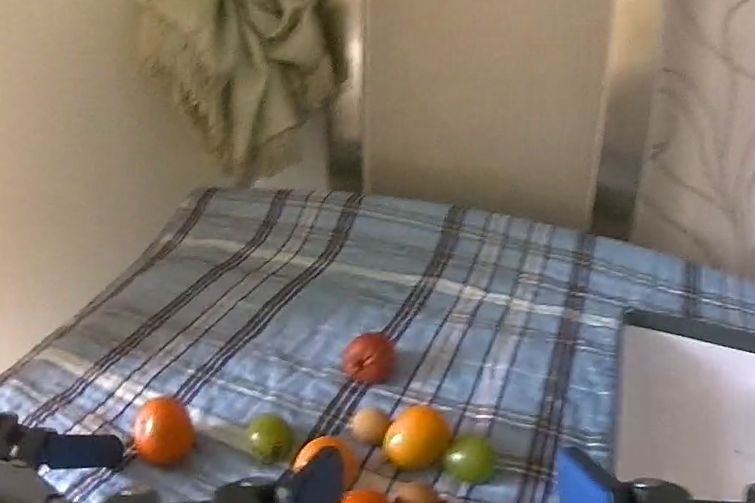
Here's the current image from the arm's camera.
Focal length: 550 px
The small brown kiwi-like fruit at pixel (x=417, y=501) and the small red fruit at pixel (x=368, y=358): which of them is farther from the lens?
The small red fruit
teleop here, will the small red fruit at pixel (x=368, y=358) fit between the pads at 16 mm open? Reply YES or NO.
NO
